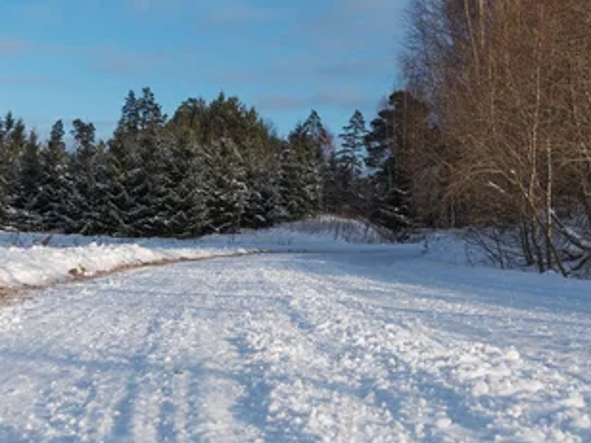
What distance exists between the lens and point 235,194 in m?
48.9

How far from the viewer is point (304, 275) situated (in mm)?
15810

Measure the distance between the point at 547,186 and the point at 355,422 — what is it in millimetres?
14727

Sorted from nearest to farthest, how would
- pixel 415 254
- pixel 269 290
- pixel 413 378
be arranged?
pixel 413 378
pixel 269 290
pixel 415 254

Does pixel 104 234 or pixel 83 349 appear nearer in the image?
pixel 83 349

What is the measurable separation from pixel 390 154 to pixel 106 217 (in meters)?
19.8

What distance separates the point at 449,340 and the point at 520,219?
15093 mm

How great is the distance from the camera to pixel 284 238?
148ft

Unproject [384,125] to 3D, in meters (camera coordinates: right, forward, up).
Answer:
(6.72, 50.70, 7.20)

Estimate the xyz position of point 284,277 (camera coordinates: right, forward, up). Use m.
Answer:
(-0.22, 14.91, -1.21)

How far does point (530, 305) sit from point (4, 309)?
7093mm

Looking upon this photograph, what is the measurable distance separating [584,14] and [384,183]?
33.2m

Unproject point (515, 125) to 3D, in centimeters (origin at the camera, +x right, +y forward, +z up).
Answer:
(569, 1733, 248)

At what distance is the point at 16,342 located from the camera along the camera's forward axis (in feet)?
21.8

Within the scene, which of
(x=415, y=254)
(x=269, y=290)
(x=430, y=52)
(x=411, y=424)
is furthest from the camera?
(x=415, y=254)

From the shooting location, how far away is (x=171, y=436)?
359cm

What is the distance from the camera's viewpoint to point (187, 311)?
8.88 meters

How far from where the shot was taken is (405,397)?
4212 millimetres

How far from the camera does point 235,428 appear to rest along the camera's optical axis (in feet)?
12.1

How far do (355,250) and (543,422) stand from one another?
33.8 m

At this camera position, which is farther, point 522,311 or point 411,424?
point 522,311

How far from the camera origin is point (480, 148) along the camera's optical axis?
1776 cm

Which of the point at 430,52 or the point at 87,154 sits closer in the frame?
the point at 430,52
